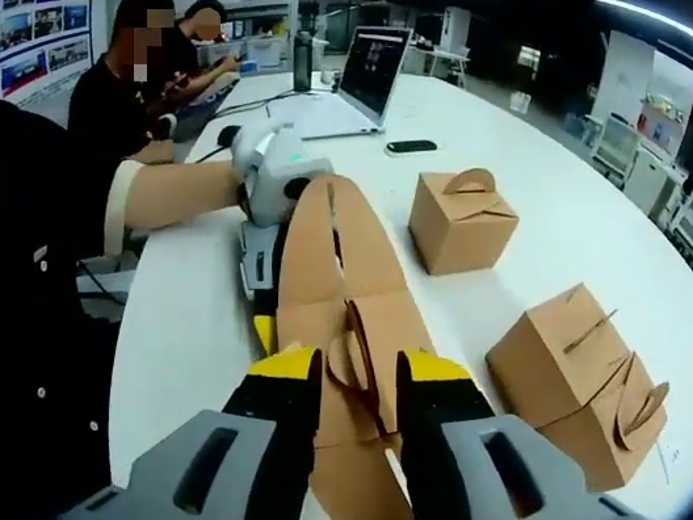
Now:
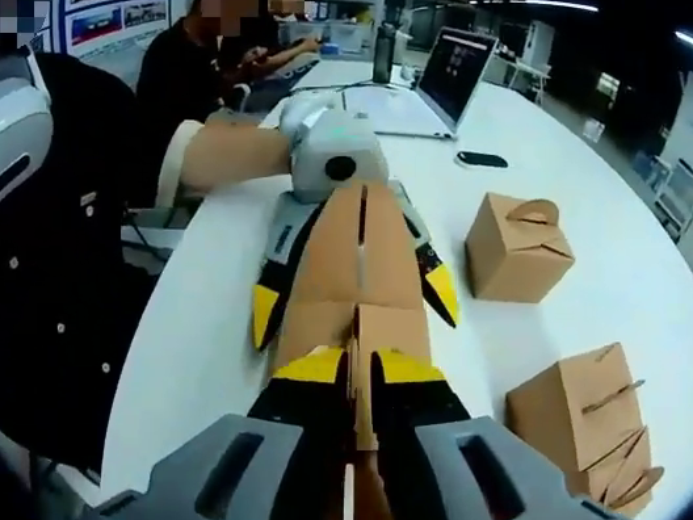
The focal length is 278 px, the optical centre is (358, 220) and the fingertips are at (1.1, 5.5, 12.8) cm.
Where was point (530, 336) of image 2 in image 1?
[493, 297]
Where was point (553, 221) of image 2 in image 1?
[490, 187]
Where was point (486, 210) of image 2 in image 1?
[422, 191]
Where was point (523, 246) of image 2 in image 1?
[464, 215]
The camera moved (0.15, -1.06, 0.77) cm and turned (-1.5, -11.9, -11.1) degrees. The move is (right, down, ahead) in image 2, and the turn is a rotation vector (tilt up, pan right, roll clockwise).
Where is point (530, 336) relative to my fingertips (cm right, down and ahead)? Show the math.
Same point in image 1: (493, 297)
Lens distortion: too large to triangulate
Estimated depth ≈ 24.6 cm
Right of the camera ≈ 19.3 cm
Down from the camera ≈ 13.0 cm
Offset = (right, down, depth) − fingertips = (19.3, 13.0, 24.6) − (1.1, 5.5, 12.8) = (18.2, 7.5, 11.8) cm
Between the fingers? no
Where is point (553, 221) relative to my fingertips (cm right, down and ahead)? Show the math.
Same point in image 1: (490, 187)
Lens distortion: too large to triangulate
Estimated depth ≈ 25.2 cm
Right of the camera ≈ 21.5 cm
Down from the camera ≈ 0.1 cm
Offset = (right, down, depth) − fingertips = (21.5, 0.1, 25.2) − (1.1, 5.5, 12.8) = (20.4, -5.4, 12.4) cm
Between the fingers? no
